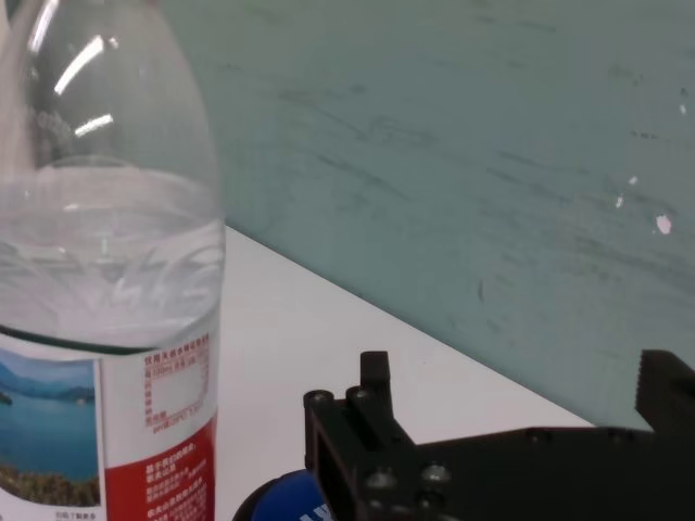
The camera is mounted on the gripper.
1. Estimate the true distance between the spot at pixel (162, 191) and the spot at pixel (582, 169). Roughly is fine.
I get 0.28 m.
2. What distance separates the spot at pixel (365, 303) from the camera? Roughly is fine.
The depth is 0.53 m.
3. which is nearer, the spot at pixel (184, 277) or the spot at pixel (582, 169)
The spot at pixel (184, 277) is closest.
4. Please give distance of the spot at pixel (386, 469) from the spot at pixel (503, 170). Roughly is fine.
Just about 0.33 m.
